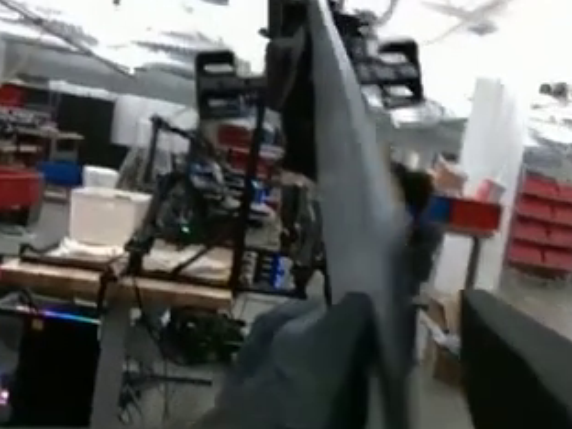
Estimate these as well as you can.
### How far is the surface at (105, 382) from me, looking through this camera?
2.29 m

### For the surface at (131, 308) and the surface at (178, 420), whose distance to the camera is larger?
the surface at (178, 420)

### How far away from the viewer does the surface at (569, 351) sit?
0.07 m

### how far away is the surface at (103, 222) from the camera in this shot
2.58 m

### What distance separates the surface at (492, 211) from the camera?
3.84 m

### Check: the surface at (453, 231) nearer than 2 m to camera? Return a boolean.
false

